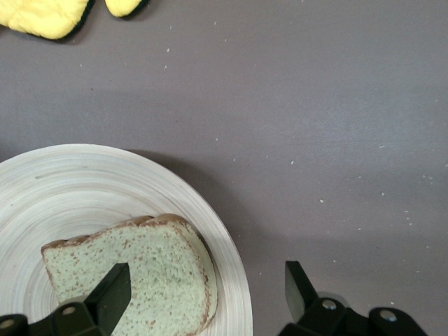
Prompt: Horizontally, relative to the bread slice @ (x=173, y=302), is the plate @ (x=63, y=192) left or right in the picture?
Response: Left.

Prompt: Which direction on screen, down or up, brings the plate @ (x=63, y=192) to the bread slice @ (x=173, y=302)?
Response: Down.

